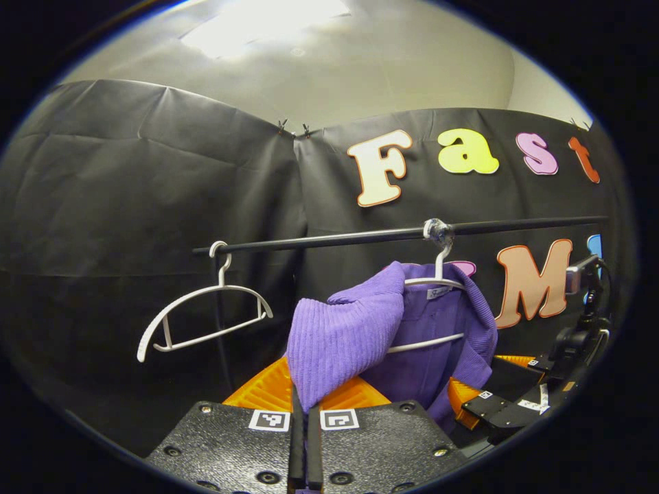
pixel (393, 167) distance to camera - 0.752 meters
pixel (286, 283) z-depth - 0.770 meters
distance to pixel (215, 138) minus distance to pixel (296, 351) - 0.463 meters
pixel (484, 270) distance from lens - 0.533 meters
